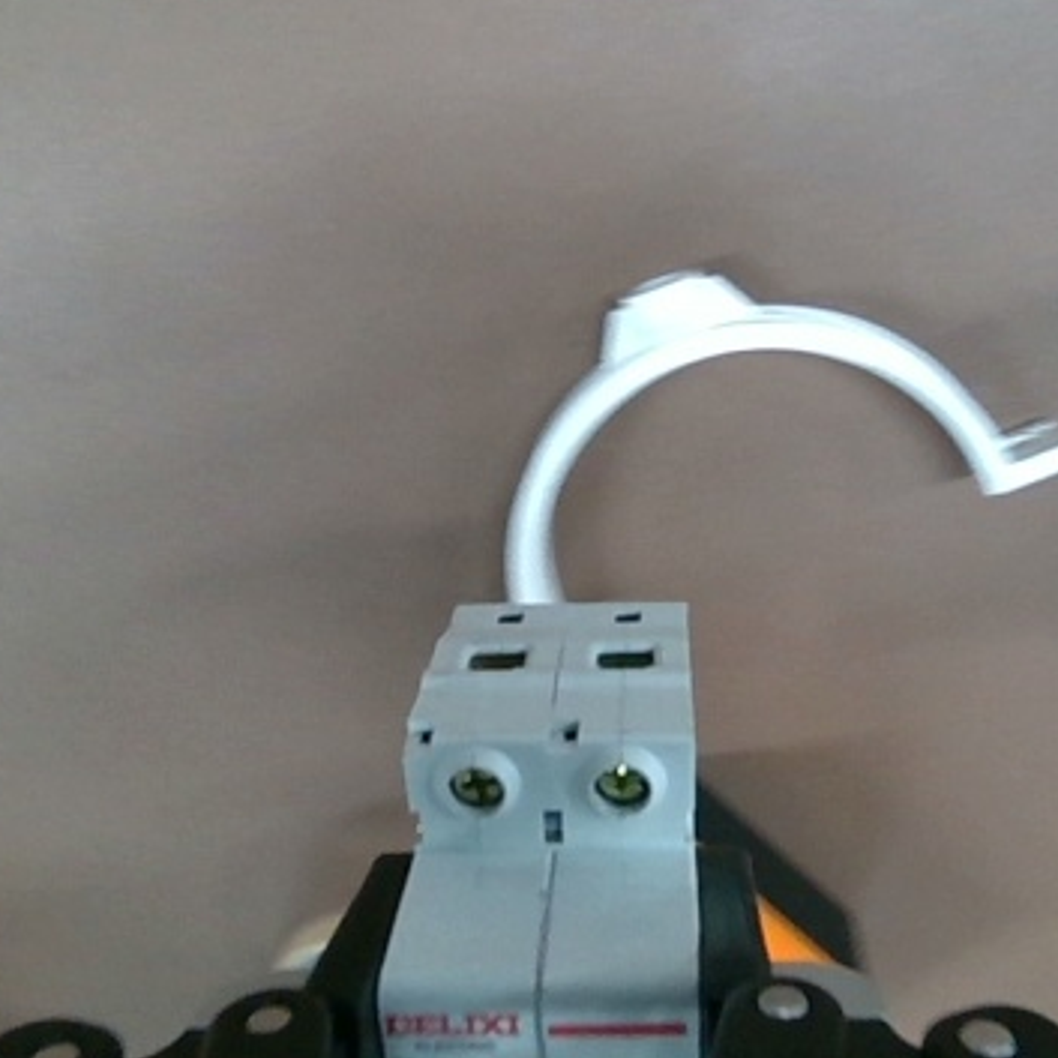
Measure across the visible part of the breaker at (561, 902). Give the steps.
True span ≈ 3.6 cm
Opposite edges: (403, 902), (696, 902)
Apparent span = 696 − 403 = 293 px
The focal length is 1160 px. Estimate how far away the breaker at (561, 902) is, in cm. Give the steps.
Distance = focal length × true span ÷ apparent span = 1160 × 3.6 ÷ 293 = 14.3 cm
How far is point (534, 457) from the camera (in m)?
0.289
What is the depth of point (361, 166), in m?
0.267
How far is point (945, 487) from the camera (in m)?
0.287
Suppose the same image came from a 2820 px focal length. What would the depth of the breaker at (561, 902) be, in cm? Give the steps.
Distance = focal length × true span ÷ apparent span = 2820 × 3.6 ÷ 293 = 34.6 cm
